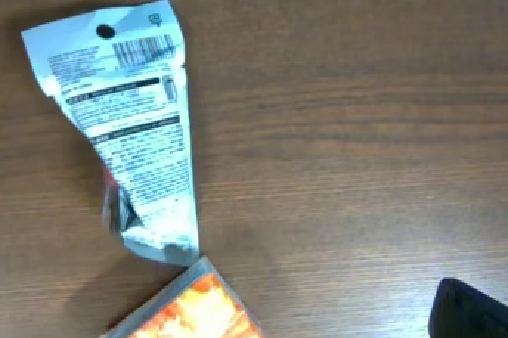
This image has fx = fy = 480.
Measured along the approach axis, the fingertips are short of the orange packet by 96 millimeters.
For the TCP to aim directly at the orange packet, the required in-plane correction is 4 millimeters left and 117 millimeters down.
